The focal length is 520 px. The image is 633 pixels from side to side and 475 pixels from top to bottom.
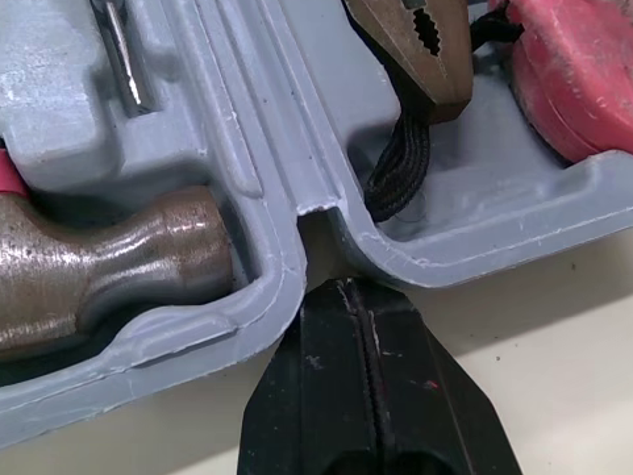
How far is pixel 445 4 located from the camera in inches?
4.04

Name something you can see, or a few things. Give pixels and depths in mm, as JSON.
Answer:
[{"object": "tape measure", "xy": [629, 45], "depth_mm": 99}, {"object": "hammer", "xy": [38, 269], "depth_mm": 76}]

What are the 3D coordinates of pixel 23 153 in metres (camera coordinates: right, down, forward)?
(-0.047, -0.013, 0.080)

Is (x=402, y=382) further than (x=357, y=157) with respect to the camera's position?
No

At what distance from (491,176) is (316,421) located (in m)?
0.072

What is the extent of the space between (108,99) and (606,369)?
0.355 ft

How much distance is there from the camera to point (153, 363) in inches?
2.81

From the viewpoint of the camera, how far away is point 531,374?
3.99 inches

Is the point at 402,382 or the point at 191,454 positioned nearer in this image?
the point at 402,382

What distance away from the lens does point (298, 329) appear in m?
0.079

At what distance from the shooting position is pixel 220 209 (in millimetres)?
86

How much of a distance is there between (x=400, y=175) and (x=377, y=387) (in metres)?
0.047

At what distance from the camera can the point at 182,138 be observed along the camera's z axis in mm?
88

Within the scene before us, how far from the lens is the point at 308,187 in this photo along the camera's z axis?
0.085 m

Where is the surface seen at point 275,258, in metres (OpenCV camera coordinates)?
(-0.006, 0.003, 0.080)

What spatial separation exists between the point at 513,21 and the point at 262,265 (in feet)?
0.251

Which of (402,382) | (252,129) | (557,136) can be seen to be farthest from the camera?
(557,136)

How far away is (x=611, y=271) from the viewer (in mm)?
108
